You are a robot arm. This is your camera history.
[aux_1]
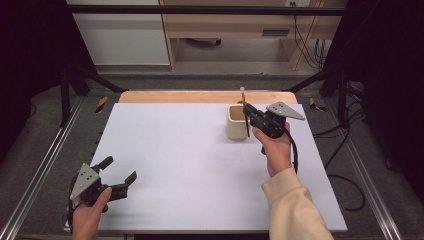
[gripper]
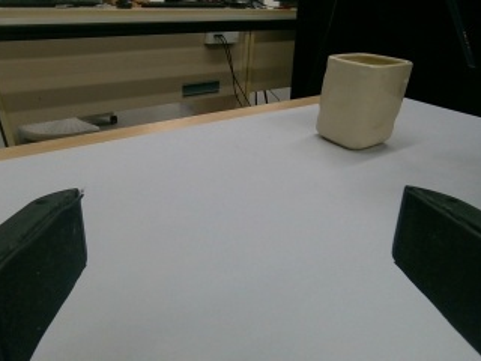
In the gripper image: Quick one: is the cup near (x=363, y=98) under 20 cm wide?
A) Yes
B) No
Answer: A
